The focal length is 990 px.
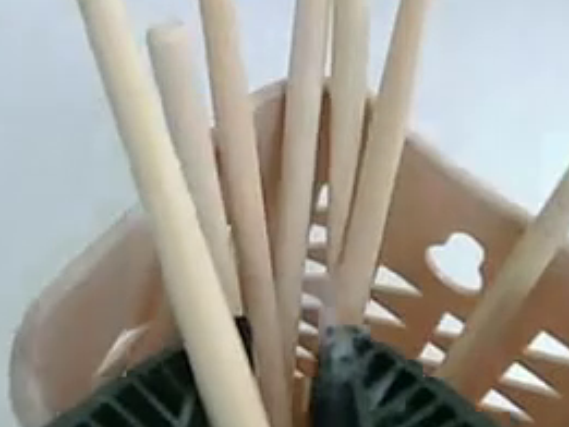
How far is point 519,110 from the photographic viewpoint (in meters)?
0.365

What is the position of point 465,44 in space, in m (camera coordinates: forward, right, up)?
(0.381, 0.070, 0.065)

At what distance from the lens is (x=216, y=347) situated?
0.123 metres

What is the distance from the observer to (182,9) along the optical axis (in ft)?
1.242

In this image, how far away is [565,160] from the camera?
0.355 metres

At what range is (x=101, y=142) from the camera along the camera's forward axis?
34.3 cm

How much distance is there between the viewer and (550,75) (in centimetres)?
37.6

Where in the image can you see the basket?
[533, 312]

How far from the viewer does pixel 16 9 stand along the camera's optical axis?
369 mm

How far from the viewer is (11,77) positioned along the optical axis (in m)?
0.354
